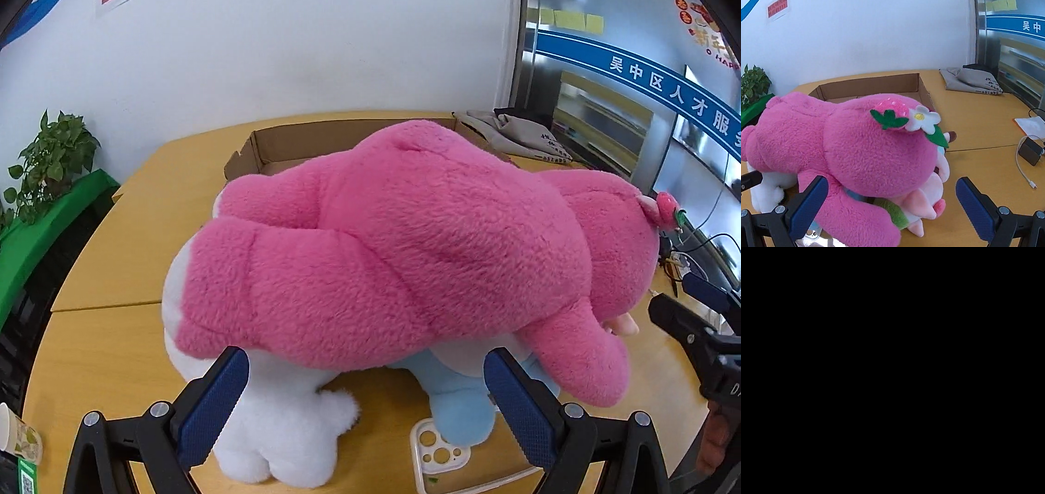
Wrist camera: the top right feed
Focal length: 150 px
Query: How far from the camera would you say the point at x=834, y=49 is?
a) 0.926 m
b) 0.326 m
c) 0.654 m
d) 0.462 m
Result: a
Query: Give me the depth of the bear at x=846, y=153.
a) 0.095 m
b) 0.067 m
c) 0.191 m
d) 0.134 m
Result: d
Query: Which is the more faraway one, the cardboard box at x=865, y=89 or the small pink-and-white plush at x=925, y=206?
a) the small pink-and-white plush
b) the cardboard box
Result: b
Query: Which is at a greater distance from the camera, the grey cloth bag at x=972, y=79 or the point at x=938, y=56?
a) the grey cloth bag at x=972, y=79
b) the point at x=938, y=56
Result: b
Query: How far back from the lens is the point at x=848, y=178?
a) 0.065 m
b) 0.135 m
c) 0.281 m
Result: b
